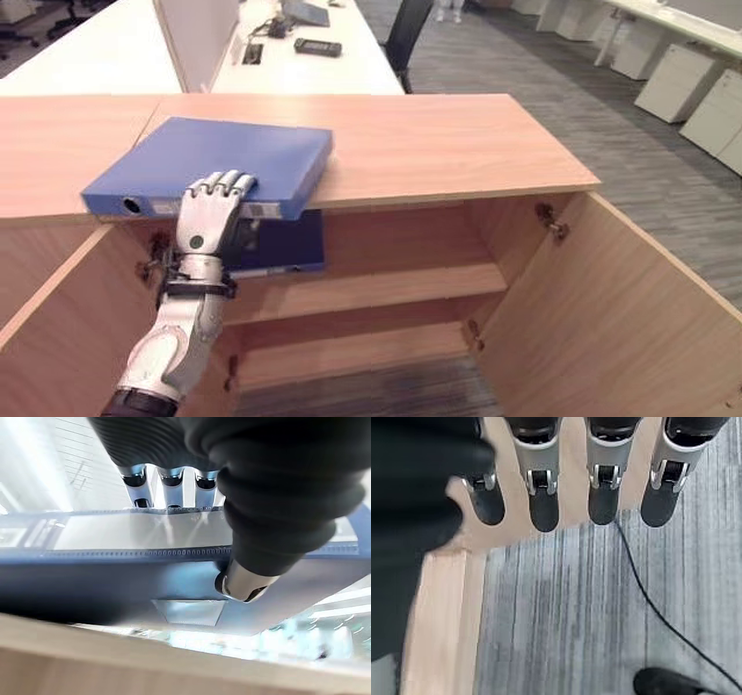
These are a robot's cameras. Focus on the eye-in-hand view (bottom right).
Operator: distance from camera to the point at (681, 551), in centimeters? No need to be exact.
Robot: Maybe 68 cm.
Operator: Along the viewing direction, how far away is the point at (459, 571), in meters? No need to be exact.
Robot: Approximately 0.72 m.
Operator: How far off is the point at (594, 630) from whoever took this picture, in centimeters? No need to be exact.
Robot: Looks like 68 cm.
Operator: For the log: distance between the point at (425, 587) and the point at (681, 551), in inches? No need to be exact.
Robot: That's roughly 19 in.
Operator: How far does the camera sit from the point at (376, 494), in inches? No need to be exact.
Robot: 2 in from the camera.
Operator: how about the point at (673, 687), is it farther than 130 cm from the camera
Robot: no
